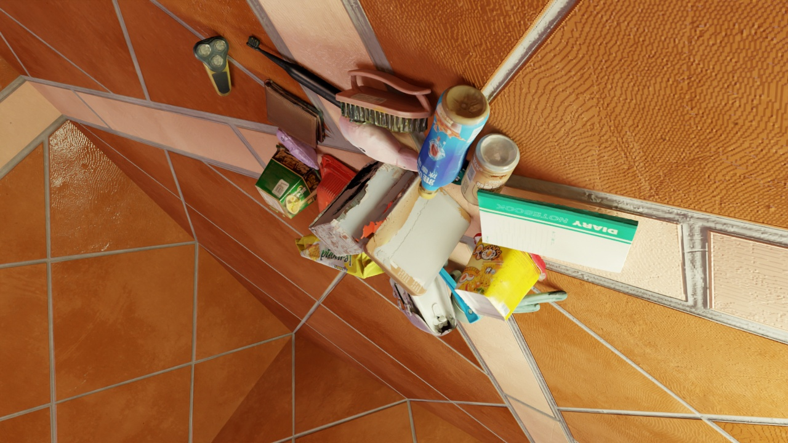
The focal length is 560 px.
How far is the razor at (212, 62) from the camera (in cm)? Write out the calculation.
Edges: (197, 41), (229, 93)
Physical size across the line of sight ≈ 11.4 cm
Size in the image = √((229 − 197)² + (93 − 41)²) = 61 px
Distance = focal length × physical size / size in the image = 560 × 11.4 / 61 = 104.7 cm
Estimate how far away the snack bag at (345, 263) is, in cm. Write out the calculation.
Edges: (295, 240), (383, 272)
Physical size across the line of sight ≈ 21.0 cm
Size in the image = √((383 − 295)² + (272 − 240)²) = 94 px
Distance = focal length × physical size / size in the image = 560 × 21.0 / 94 = 125.1 cm
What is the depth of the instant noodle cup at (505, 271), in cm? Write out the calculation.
Edges: (473, 250), (544, 278)
Physical size across the line of sight ≈ 12.9 cm
Size in the image = √((544 − 473)² + (278 − 250)²) = 76 px
Distance = focal length × physical size / size in the image = 560 × 12.9 / 76 = 95.1 cm
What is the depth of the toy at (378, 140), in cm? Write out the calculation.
Edges: (340, 130), (418, 154)
Physical size across the line of sight ≈ 12.9 cm
Size in the image = √((418 − 340)² + (154 − 130)²) = 82 px
Distance = focal length × physical size / size in the image = 560 × 12.9 / 82 = 88.1 cm
